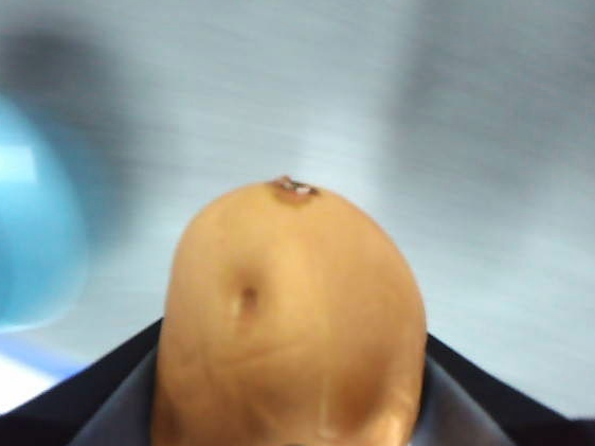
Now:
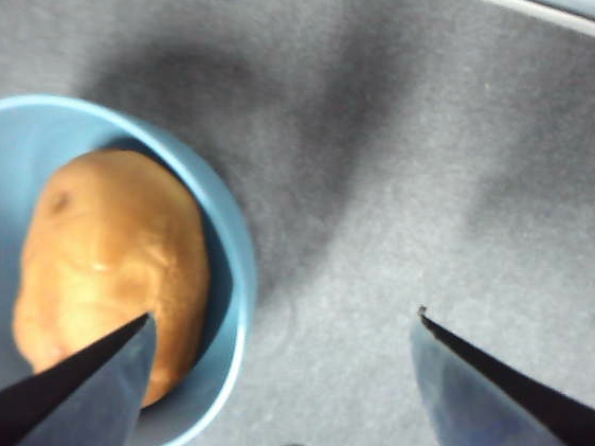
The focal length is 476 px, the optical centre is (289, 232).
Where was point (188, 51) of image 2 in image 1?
[35, 34]
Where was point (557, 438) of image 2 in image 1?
on the gripper
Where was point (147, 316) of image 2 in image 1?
on the gripper
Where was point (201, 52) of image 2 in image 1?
[43, 33]
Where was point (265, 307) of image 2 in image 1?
[125, 229]
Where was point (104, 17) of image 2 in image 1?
out of view
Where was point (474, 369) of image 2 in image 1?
on the gripper
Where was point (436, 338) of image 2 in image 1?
on the gripper
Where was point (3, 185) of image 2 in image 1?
out of view
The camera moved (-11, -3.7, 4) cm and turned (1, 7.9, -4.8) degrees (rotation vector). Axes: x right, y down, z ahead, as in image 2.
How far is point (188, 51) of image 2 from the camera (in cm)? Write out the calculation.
Same point in image 1: (35, 34)
Lens distortion: small
Without the rotation = (35, 34) rotated by (-1, -7.9, 4.8) degrees = (-35, 2)
Disparity in x = -35 − 188 = -223 px
Pixels from centre = -35 − 289 = -324 px
Depth = (focal length × move right − pixels from centre × move ahead) / disparity = (476 × (-11) − (-324) × 4) / (-223) = (-5236 − (-1296)) / (-223) = -3940 / (-223) = 17.7 cm
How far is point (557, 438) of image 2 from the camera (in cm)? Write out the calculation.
Same point in image 1: it moves with the camera, so can't triangulate
Depth ≈ 7.6 cm
